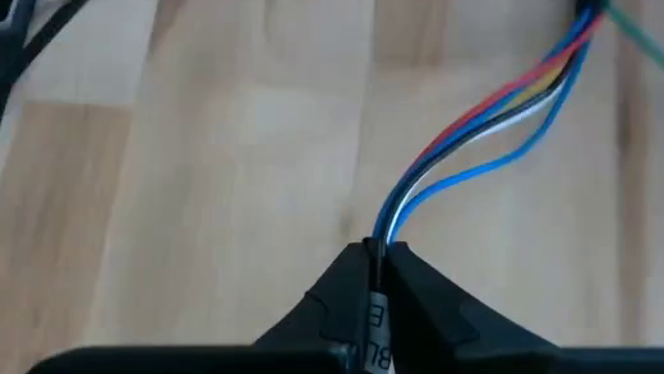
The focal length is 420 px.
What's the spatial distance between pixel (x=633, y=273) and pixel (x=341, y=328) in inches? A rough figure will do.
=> 5
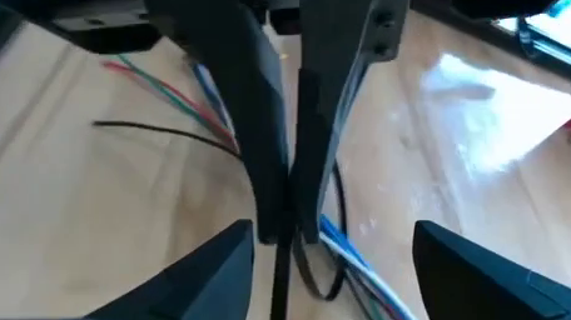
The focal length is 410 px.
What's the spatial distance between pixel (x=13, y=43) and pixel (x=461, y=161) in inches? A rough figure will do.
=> 11
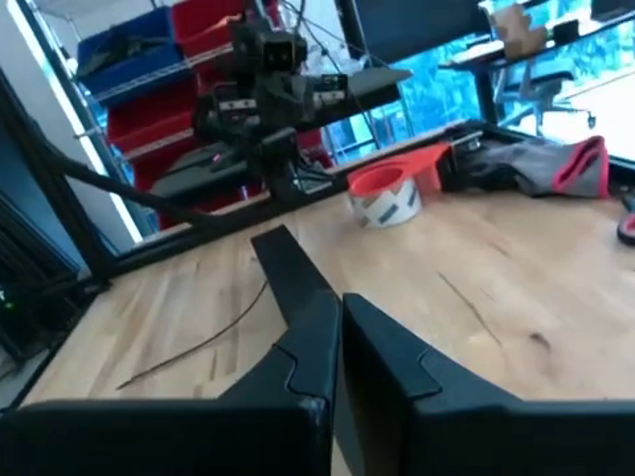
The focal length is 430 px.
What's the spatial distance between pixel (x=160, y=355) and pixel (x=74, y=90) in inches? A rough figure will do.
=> 111
